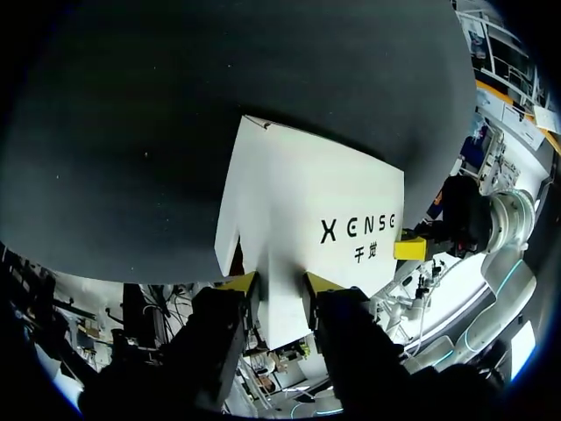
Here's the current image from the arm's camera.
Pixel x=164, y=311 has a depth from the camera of 33 inches.
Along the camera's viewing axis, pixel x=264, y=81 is 4 inches out.
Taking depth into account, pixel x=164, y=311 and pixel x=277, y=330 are 47 inches apart.
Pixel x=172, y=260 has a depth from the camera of 7 inches.
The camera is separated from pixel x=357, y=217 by 5 inches.
